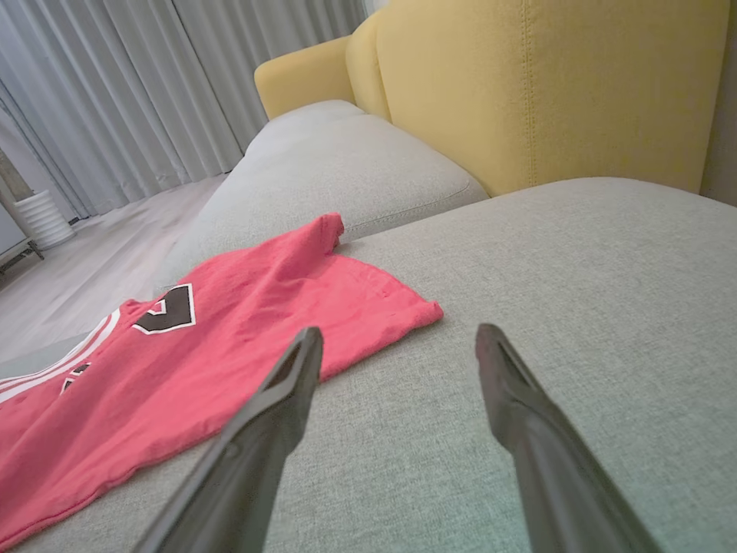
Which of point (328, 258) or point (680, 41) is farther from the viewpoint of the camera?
point (680, 41)

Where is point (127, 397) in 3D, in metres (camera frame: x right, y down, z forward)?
(-0.148, 0.074, 0.234)

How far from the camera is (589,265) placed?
0.813 ft

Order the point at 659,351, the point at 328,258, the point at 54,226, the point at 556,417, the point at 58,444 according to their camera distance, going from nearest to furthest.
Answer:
the point at 556,417
the point at 659,351
the point at 58,444
the point at 328,258
the point at 54,226

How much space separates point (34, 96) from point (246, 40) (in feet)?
5.62

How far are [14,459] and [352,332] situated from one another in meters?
0.19

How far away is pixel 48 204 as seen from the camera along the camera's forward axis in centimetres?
281.5

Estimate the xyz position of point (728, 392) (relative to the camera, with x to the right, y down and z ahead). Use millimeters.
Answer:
(154, 49, 144)

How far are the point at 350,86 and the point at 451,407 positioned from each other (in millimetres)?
2656

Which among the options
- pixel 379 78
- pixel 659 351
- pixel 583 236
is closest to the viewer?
pixel 659 351

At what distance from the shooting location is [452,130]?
2.435 ft

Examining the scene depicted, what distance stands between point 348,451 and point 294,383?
107mm

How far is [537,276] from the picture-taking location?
251 millimetres

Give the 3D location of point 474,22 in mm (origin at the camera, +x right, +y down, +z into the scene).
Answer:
(145, -346, 530)

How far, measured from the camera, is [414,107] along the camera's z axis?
1021 millimetres

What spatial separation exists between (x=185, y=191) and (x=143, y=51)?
3.525 feet

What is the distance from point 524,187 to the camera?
0.55 metres

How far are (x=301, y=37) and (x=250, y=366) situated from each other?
3.54 meters

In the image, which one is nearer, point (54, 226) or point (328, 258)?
point (328, 258)

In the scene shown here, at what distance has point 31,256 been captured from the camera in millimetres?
2792

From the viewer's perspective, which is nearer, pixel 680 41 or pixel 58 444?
pixel 58 444

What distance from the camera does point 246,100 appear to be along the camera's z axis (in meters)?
3.31

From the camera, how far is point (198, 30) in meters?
3.06
